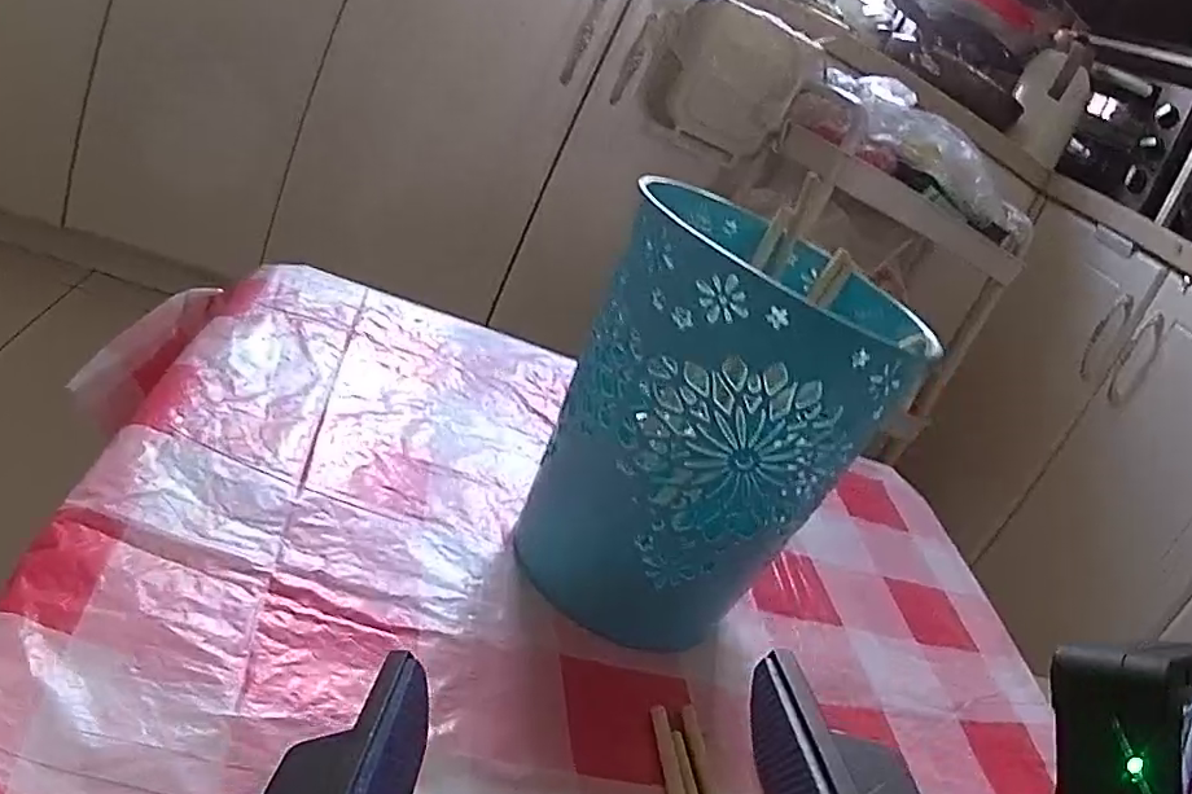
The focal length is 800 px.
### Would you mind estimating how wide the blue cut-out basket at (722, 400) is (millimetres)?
102 mm

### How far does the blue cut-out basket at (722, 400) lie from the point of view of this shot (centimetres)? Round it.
26 cm

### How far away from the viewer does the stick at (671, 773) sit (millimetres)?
265 mm

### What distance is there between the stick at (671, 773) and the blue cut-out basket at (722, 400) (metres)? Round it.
0.13 m

